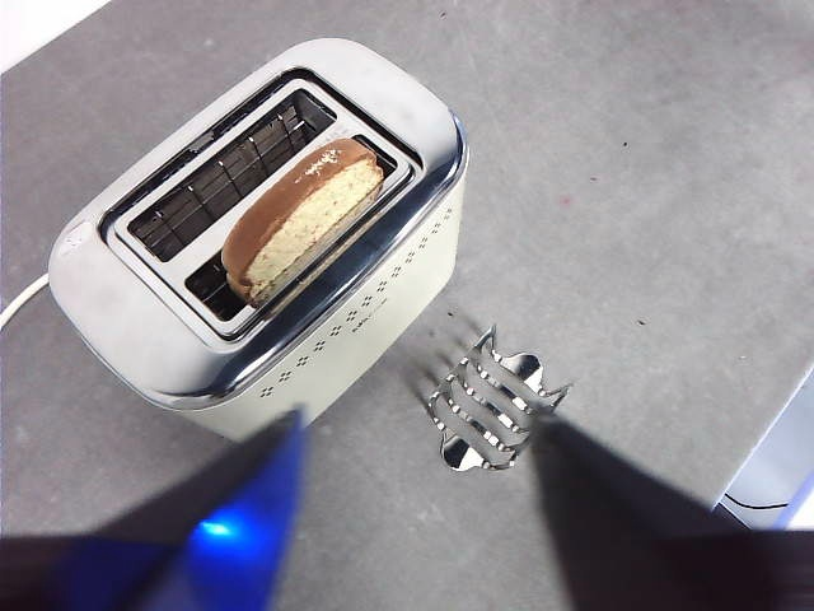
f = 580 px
**Question:** What's the physical length of the bread (inches)?
**Answer:** 4.0 inches end to end.

**Question:** What does the toaster measure across (inches)?
**Answer:** About 9.9 inches across.

**Question:** Along the viewing direction, how far away is the toaster (inches)?
**Answer:** 13.0 inches.

**Question:** Looking at this photo, what's the depth of the bread (inches)?
**Answer:** 11.7 inches or so.

